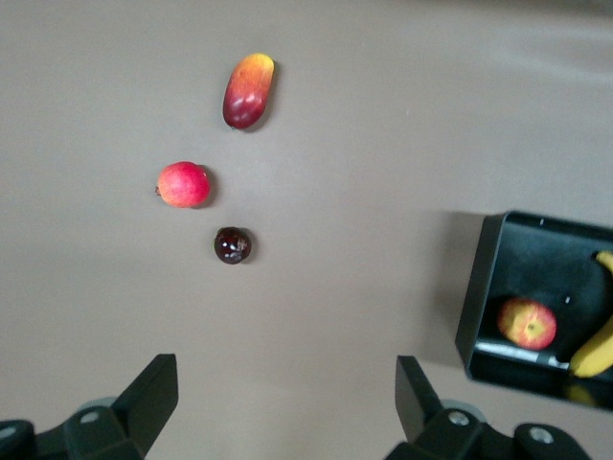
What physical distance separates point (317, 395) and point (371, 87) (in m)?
0.524

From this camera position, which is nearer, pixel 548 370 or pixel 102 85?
pixel 548 370

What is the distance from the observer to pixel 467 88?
56.8 centimetres

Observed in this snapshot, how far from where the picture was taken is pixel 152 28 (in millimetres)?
626

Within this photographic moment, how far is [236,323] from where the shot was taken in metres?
0.654

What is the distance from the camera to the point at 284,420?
2.160 ft

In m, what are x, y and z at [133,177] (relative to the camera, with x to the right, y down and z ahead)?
(-0.312, -0.100, 0.655)

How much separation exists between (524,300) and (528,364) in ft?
0.404

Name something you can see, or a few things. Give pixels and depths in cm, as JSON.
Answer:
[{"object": "apple", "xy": [527, 322], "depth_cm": 52.4}, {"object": "box", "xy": [484, 287], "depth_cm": 50.9}, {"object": "banana", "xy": [596, 346], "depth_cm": 54.4}]

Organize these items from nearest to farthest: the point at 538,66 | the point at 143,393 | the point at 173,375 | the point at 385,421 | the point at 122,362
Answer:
the point at 143,393
the point at 173,375
the point at 538,66
the point at 385,421
the point at 122,362

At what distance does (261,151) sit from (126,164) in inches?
9.71

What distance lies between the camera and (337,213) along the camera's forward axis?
612 mm

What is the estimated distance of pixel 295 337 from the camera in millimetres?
642

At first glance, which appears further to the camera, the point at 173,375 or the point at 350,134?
the point at 350,134

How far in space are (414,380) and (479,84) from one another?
0.566 metres

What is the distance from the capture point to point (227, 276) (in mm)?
648

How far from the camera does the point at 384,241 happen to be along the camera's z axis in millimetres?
607

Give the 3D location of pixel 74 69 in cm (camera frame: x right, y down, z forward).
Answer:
(-41.7, -29.1, 65.1)
